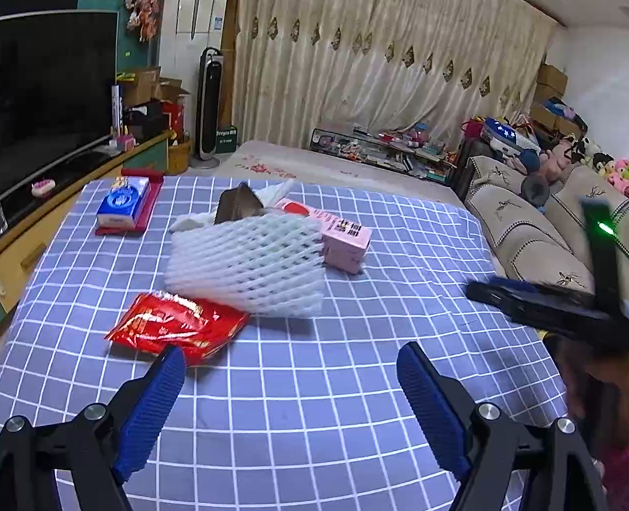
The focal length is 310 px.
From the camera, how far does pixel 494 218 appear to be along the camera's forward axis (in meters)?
1.665

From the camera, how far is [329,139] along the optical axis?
252.3 cm

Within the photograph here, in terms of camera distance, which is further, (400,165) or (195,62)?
(400,165)

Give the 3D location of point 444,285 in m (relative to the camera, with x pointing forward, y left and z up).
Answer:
(0.369, -0.167, -0.036)

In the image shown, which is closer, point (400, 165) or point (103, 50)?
point (103, 50)

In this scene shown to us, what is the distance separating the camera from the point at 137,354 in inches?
8.22

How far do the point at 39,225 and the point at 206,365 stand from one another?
1244 mm

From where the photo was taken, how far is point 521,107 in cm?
220.6

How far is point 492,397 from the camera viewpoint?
9.53 inches

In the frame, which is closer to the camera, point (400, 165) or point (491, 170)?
point (491, 170)

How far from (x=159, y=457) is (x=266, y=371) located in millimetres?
107

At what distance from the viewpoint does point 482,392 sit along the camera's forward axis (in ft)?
0.805

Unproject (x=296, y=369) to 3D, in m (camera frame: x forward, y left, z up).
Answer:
(0.235, 0.013, -0.091)

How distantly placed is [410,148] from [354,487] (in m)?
2.636

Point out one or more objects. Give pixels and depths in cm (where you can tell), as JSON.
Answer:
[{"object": "beige sofa", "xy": [566, 239]}, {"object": "white foam fruit net", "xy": [248, 265]}, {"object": "pink carton", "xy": [343, 239], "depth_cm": 33.6}, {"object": "blue tissue pack", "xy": [123, 203], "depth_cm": 32.1}, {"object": "blue-and-white checked cloth", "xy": [290, 440], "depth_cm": 18.6}, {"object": "flat red foil wrapper", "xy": [178, 322], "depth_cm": 23.0}]

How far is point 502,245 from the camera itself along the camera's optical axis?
1529 mm

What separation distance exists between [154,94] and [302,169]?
1159 mm

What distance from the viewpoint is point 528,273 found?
123.7 centimetres
